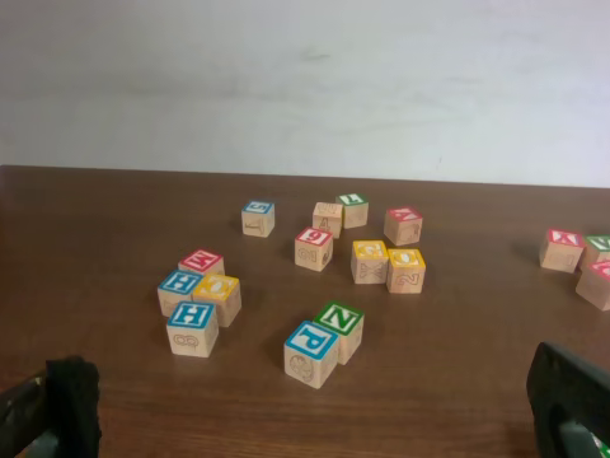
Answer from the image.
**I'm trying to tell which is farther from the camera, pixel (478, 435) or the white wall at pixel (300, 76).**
white wall at pixel (300, 76)

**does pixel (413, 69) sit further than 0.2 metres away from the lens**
Yes

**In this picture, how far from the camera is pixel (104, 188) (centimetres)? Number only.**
58.3

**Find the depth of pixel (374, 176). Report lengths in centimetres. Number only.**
61.6

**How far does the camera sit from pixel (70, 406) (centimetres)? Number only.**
7.8

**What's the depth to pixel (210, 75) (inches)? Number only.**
22.3

